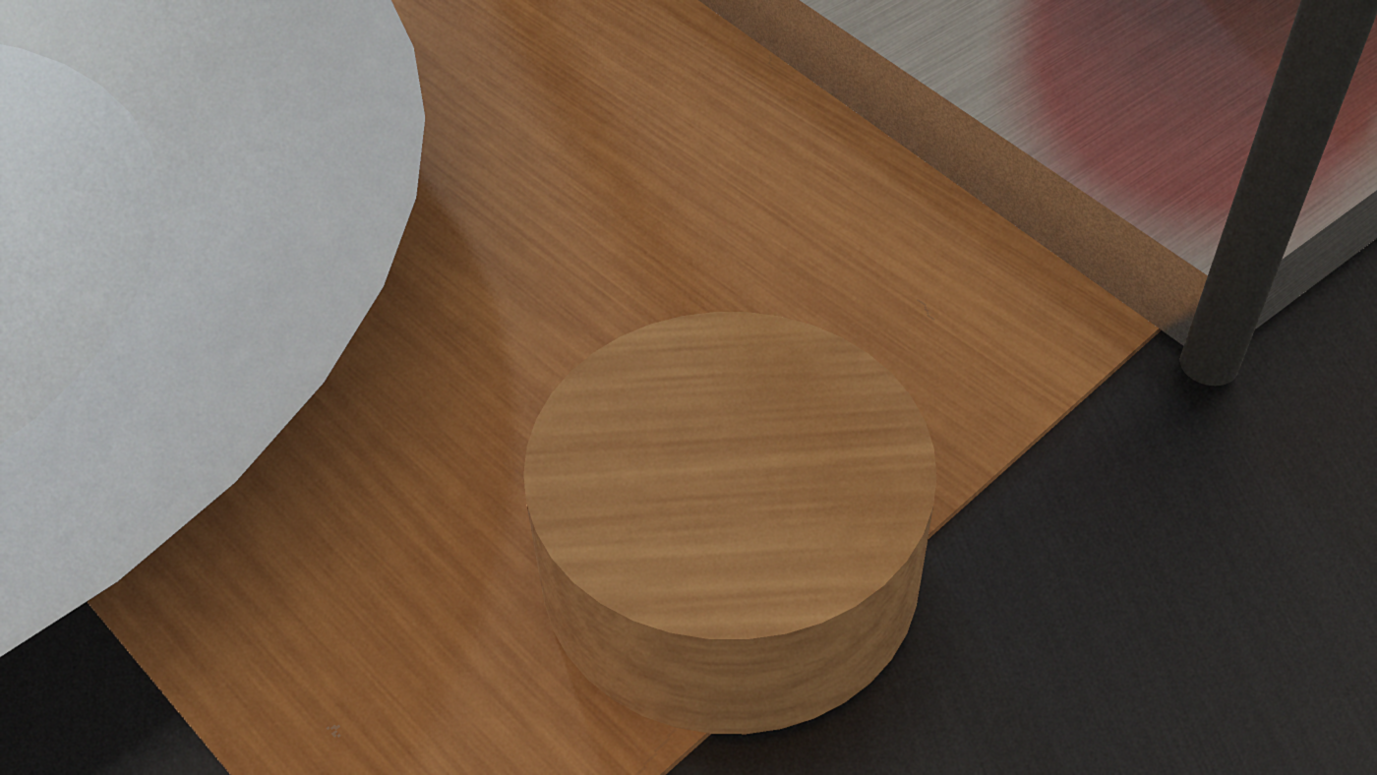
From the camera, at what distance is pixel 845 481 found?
178 mm

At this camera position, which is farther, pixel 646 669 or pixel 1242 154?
pixel 1242 154

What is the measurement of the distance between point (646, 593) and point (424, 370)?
0.219 feet

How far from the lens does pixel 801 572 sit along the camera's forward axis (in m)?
0.170

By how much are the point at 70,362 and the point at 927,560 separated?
0.409 feet

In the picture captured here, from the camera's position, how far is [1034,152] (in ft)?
0.741

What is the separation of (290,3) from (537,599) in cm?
11.9

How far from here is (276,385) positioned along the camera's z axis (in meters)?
0.194

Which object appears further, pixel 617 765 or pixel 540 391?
pixel 540 391

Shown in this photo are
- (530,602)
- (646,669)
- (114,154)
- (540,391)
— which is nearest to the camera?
(646,669)

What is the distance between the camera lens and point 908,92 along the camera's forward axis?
0.792ft

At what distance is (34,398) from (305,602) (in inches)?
2.10

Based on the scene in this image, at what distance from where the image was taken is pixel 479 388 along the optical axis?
21.7 centimetres

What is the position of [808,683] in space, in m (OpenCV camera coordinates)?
(0.014, 0.034, 0.175)

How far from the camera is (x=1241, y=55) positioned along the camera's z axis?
0.240 metres

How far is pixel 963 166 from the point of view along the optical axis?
0.240 meters

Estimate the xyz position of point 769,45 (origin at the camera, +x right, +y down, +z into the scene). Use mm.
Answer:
(14, -60, 266)
